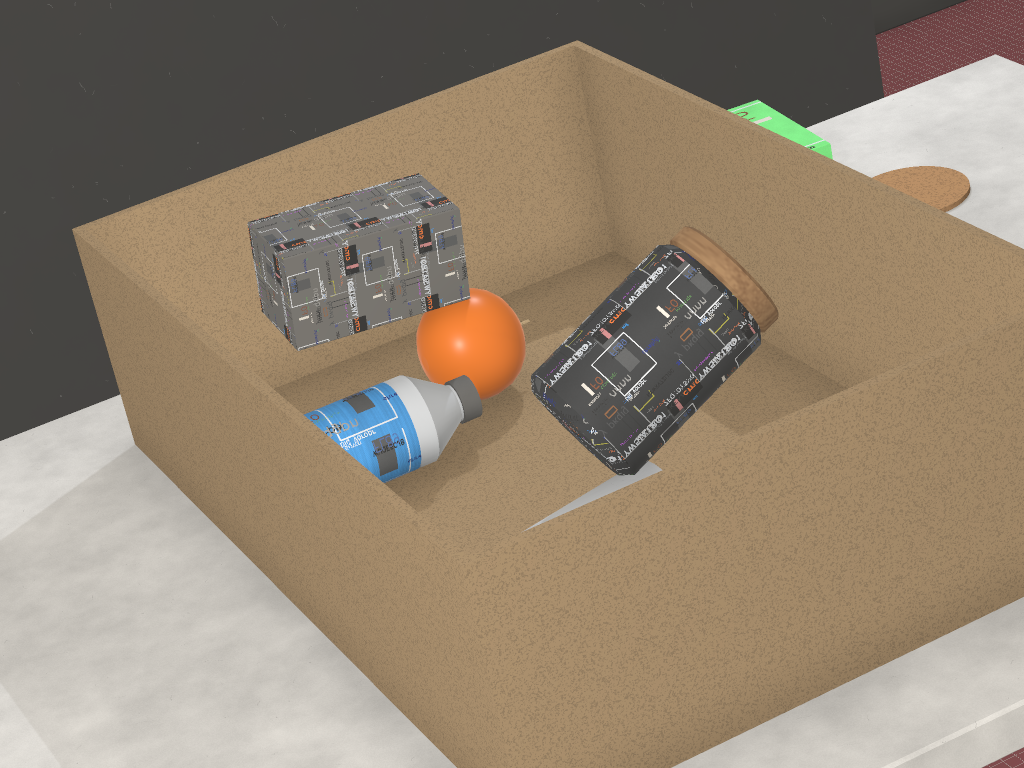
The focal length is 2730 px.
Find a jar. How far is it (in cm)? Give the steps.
Pixel: (655, 350)
Opposite edges: (573, 434), (739, 264)
Span in pixels = sqrt((739 - 573)^2 + (434 - 264)^2) = 238 px
Physical span ≈ 13.5 cm
Depth = focal length * physical span / span in pixels = 2730 * 13.5 / 238 = 154.9 cm
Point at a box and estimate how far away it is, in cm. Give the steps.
Pixel: (359, 261)
Opposite edges: (258, 290), (461, 232)
Span in pixels = sqrt((461 - 258)^2 + (290 - 232)^2) = 211 px
Physical span ≈ 14.3 cm
Depth = focal length * physical span / span in pixels = 2730 * 14.3 / 211 = 185.0 cm
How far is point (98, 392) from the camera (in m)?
2.23
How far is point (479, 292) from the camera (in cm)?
186.2
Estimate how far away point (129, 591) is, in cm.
175.2
